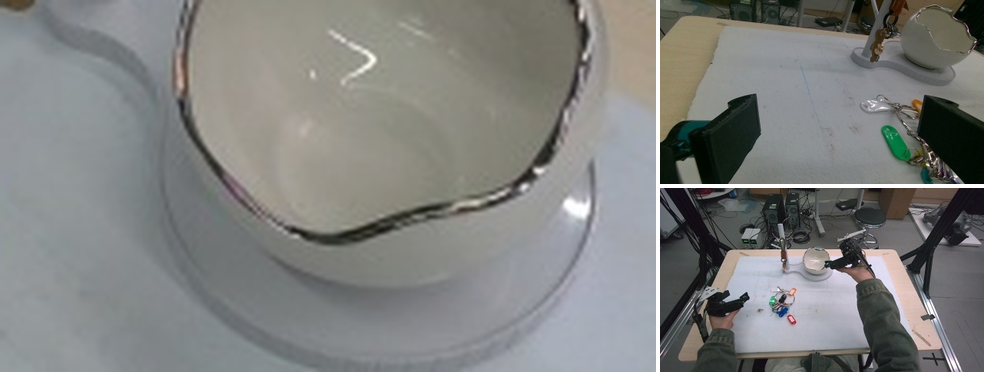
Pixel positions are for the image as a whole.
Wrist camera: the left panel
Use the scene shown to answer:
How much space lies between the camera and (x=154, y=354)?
0.291 meters

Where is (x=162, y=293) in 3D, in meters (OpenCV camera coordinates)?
(-0.062, 0.040, 0.303)

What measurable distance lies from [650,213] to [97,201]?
214 mm

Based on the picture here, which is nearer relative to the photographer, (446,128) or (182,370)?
(182,370)

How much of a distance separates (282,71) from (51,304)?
122mm

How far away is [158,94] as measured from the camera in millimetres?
335

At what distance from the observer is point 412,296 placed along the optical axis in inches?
11.65

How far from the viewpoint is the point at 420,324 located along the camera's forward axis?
291 mm

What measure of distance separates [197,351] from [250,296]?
1.09 inches

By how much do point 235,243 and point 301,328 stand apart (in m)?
0.039

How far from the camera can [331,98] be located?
0.330 metres

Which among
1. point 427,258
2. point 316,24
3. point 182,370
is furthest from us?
point 316,24

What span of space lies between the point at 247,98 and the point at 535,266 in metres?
0.119

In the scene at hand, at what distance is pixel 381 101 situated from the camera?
0.332m

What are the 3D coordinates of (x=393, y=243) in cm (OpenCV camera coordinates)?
(1.7, 1.6, 23.5)

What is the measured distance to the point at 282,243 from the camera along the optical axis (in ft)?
0.822

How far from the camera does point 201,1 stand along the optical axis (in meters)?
0.269

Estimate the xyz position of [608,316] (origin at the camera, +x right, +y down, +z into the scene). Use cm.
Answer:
(9.9, 4.7, 31.4)

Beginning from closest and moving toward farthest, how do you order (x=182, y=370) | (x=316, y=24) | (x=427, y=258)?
1. (x=427, y=258)
2. (x=182, y=370)
3. (x=316, y=24)

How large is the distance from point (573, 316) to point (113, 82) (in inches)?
8.10

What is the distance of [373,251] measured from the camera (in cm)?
23.7

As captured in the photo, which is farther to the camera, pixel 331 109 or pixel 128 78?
pixel 128 78

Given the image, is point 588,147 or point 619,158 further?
point 619,158
